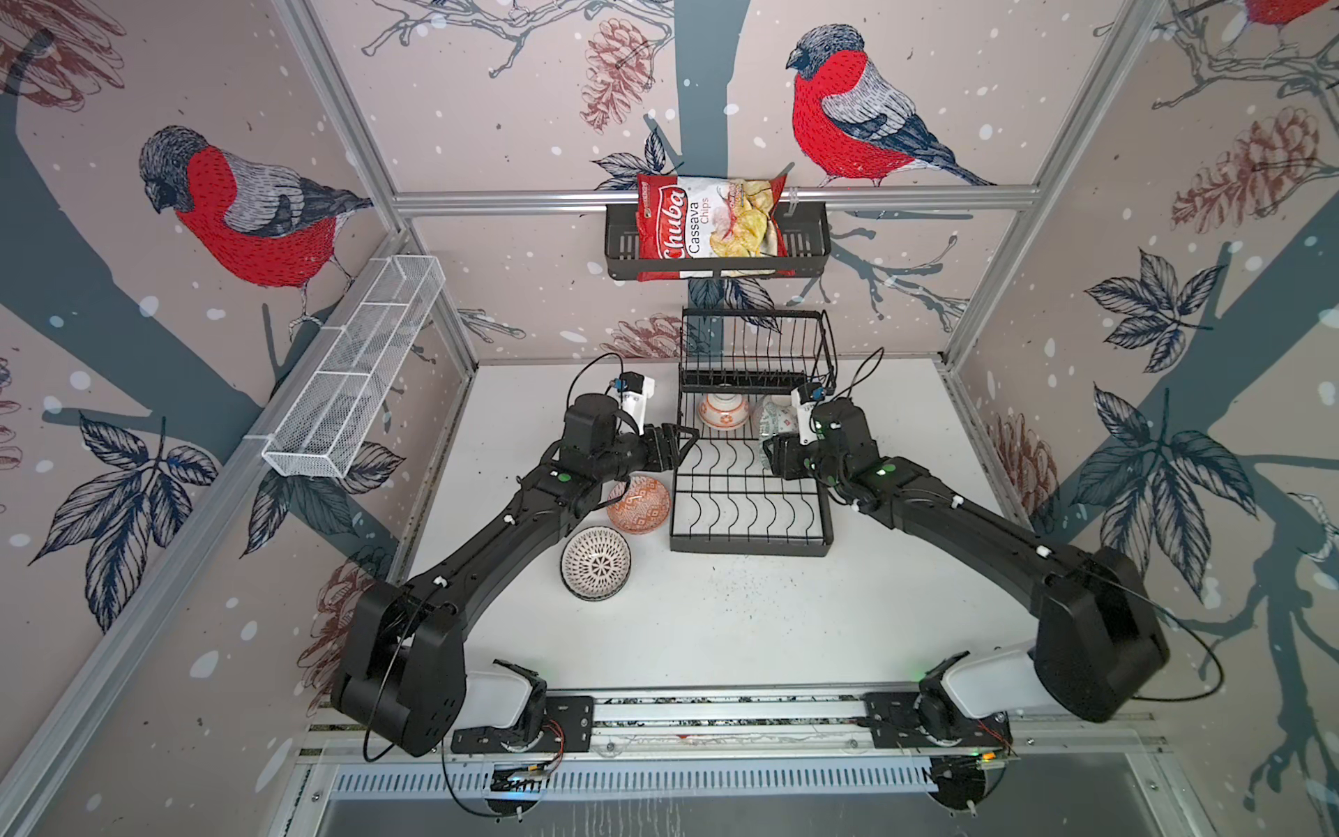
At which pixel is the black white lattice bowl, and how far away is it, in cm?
(595, 562), 86.6 cm
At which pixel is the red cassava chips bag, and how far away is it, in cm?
(678, 217), 88.2 cm
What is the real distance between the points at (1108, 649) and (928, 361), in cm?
90.0
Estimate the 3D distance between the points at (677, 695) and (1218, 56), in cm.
111.9
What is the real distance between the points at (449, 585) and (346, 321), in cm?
54.5
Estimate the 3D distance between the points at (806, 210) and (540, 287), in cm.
58.4
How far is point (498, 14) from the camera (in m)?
0.755
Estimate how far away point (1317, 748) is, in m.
0.557
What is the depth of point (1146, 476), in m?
0.745
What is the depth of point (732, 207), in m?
0.873
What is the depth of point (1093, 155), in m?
0.851
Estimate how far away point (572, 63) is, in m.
0.802
